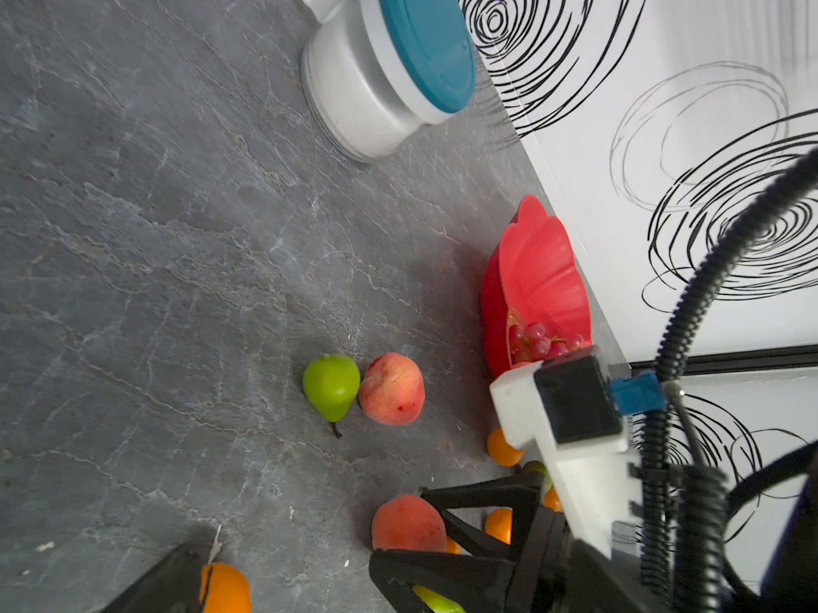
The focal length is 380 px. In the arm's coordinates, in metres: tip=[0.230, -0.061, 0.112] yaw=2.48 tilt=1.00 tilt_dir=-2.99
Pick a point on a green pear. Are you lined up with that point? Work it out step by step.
Green pear: pixel (331, 374)
Spot straight below the gripper: (200, 501)
Error right in the image ≈ 0.050 m
Error up in the image ≈ 0.054 m
Image right, in the arm's axes = (cos(yaw), sin(yaw)) = (cos(2.48), sin(2.48)) = (-0.789, 0.614)
Image up, in the arm's axes = (-sin(yaw), cos(yaw)) = (-0.614, -0.789)
Move = error right * image right + error up * image up = 0.050 * (-0.789, 0.614) + 0.054 * (-0.614, -0.789) = (-0.073, -0.012) m
Goal = tip + move = (0.230, -0.061) + (-0.073, -0.012) = (0.157, -0.073) m
Distance to move = sqrt((-0.073)^2 + (-0.012)^2) = 0.074 m
Lined up (within 0.02 m)? 0.074 >= 0.02, so no
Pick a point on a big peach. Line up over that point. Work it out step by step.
Big peach: pixel (391, 388)
Spot straight below the gripper: (200, 501)
Error right in the image ≈ 0.090 m
Error up in the image ≈ 0.050 m
Image right, in the arm's axes = (cos(yaw), sin(yaw)) = (cos(2.48), sin(2.48)) = (-0.789, 0.614)
Image up, in the arm's axes = (-sin(yaw), cos(yaw)) = (-0.614, -0.789)
Move = error right * image right + error up * image up = 0.090 * (-0.789, 0.614) + 0.050 * (-0.614, -0.789) = (-0.102, 0.016) m
Goal = tip + move = (0.230, -0.061) + (-0.102, 0.016) = (0.128, -0.045) m
Distance to move = sqrt((-0.102)^2 + 0.016^2) = 0.103 m
Lined up to begin with (within 0.02 m)? 0.103 >= 0.02, so no
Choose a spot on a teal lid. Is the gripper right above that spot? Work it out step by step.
Teal lid: pixel (429, 34)
Spot straight below the gripper: (200, 501)
Error right in the image ≈ 0.069 m
Error up in the image ≈ 0.226 m
Image right, in the arm's axes = (cos(yaw), sin(yaw)) = (cos(2.48), sin(2.48)) = (-0.789, 0.614)
Image up, in the arm's axes = (-sin(yaw), cos(yaw)) = (-0.614, -0.789)
Move = error right * image right + error up * image up = 0.069 * (-0.789, 0.614) + 0.226 * (-0.614, -0.789) = (-0.193, -0.136) m
Goal = tip + move = (0.230, -0.061) + (-0.193, -0.136) = (0.037, -0.197) m
Distance to move = sqrt((-0.193)^2 + (-0.136)^2) = 0.236 m
Lined up (within 0.02 m)? 0.236 >= 0.02, so no
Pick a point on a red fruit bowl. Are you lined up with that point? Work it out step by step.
Red fruit bowl: pixel (534, 287)
Spot straight below the gripper: (200, 501)
Error right in the image ≈ 0.373 m
Error up in the image ≈ 0.182 m
Image right, in the arm's axes = (cos(yaw), sin(yaw)) = (cos(2.48), sin(2.48)) = (-0.789, 0.614)
Image up, in the arm's axes = (-sin(yaw), cos(yaw)) = (-0.614, -0.789)
Move = error right * image right + error up * image up = 0.373 * (-0.789, 0.614) + 0.182 * (-0.614, -0.789) = (-0.406, 0.085) m
Goal = tip + move = (0.230, -0.061) + (-0.406, 0.085) = (-0.176, 0.024) m
Distance to move = sqrt((-0.406)^2 + 0.085^2) = 0.415 m
Lined up (within 0.02 m)? 0.415 >= 0.02, so no
